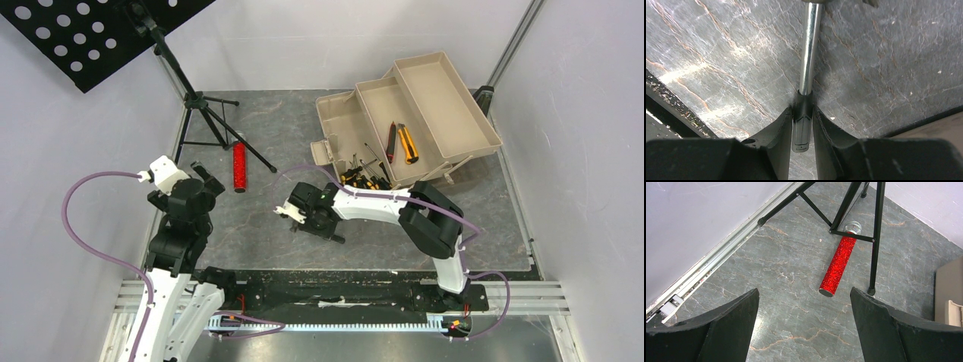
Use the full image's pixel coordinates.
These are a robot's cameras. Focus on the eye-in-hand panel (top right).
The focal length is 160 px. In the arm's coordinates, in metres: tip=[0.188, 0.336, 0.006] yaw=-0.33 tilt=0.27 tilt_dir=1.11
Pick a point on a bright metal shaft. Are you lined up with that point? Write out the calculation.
Bright metal shaft: at (809, 56)
Where the gripper would land: (802, 109)
Error right in the image ≈ 0.005 m
Error up in the image ≈ 0.056 m
Image right, in the arm's axes = (cos(yaw), sin(yaw)) = (cos(-0.33), sin(-0.33)) = (0.946, -0.324)
Image up, in the arm's axes = (-sin(yaw), cos(yaw)) = (0.324, 0.946)
Move = error right * image right + error up * image up = 0.005 * (0.946, -0.324) + 0.056 * (0.324, 0.946) = (0.023, 0.051) m
Target = tip + move = (0.188, 0.336) + (0.023, 0.051) = (0.211, 0.387) m
Distance to move = sqrt(0.023^2 + 0.051^2) = 0.056 m
Lined up (within 0.02 m)? 0.056 >= 0.02, so no
